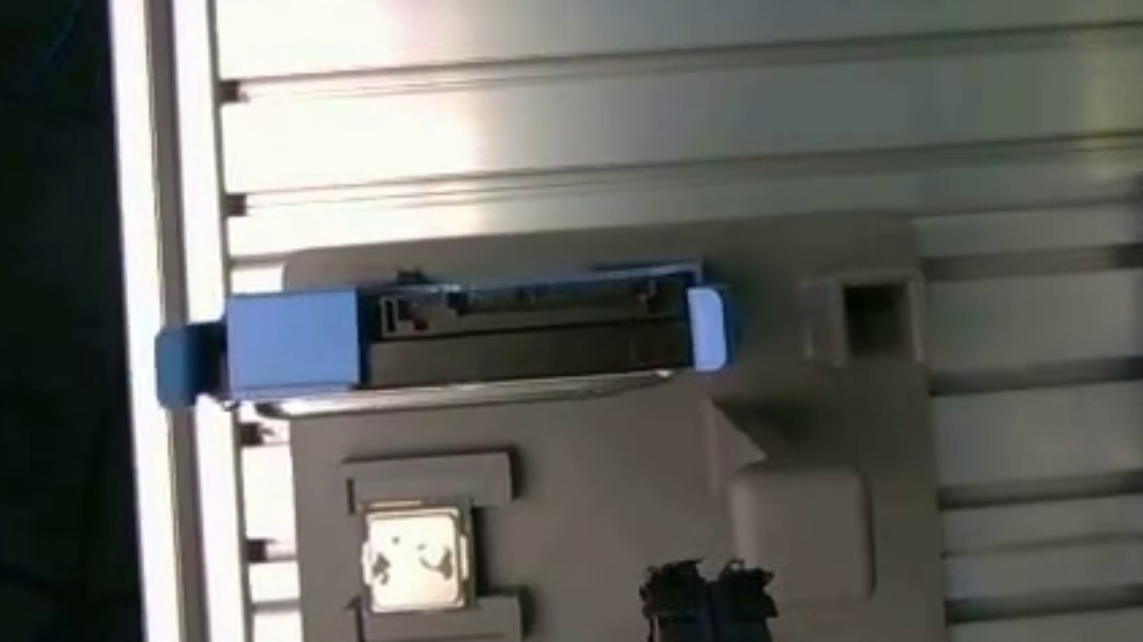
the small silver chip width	3 cm
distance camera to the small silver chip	35 cm
